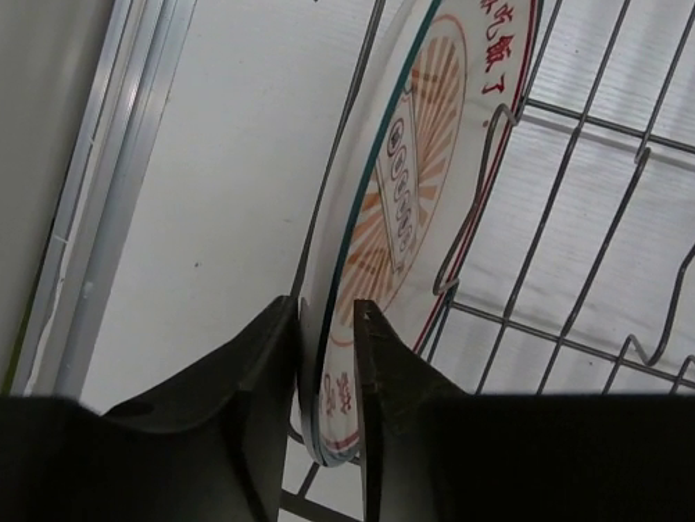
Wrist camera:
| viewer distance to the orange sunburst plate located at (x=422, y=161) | 210mm |
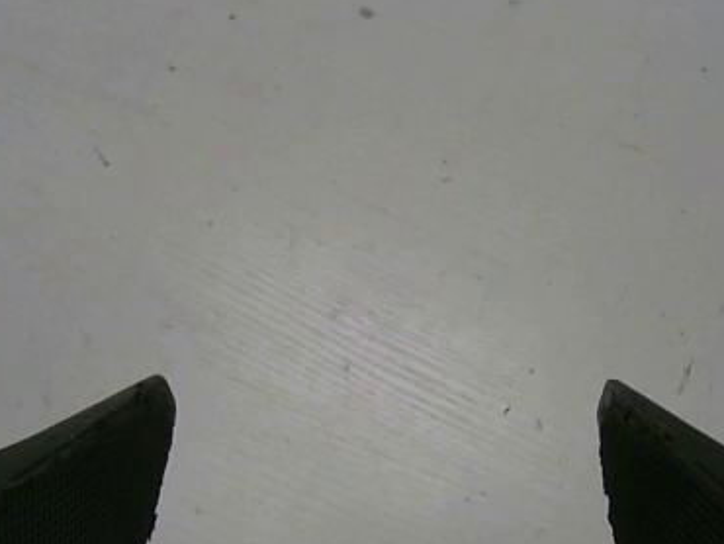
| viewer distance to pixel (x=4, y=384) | 318mm |
